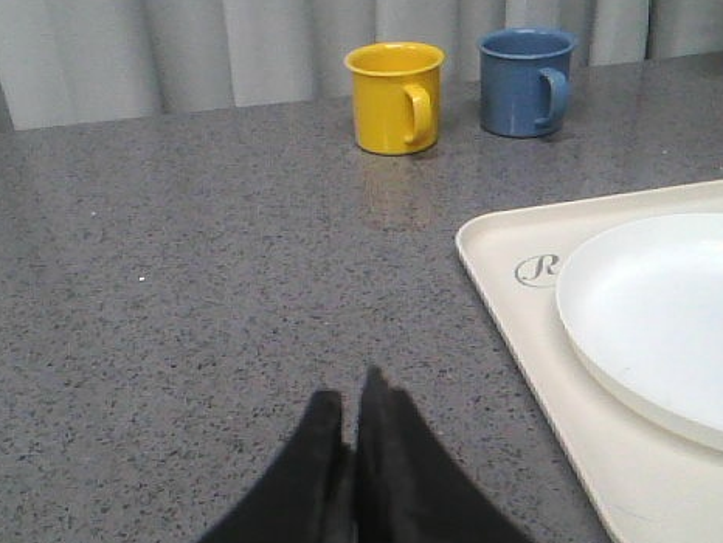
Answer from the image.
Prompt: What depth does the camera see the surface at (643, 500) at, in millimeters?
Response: 297mm

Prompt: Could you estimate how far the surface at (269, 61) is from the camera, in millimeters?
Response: 682mm

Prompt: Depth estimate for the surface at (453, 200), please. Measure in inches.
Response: 20.5in

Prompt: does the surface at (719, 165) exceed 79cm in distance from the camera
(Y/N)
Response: N

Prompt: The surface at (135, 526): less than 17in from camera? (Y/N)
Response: Y

